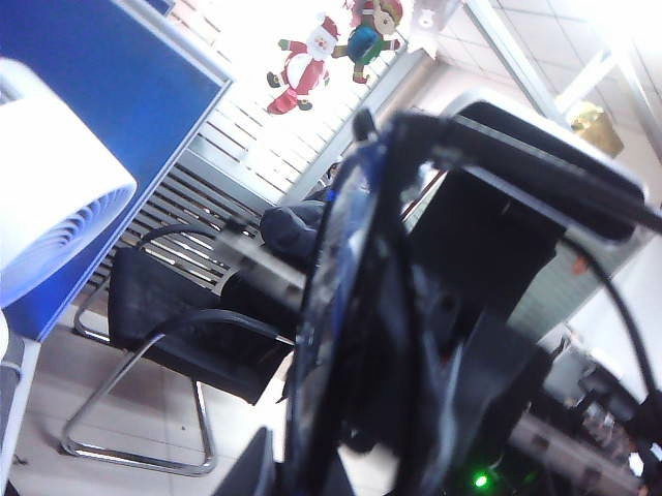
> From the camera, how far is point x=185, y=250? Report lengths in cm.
~187 cm
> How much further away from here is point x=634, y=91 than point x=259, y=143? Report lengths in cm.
~88 cm
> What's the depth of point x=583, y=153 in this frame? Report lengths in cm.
~15 cm
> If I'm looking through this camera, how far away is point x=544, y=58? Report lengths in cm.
~302 cm
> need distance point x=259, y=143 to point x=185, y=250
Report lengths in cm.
~52 cm
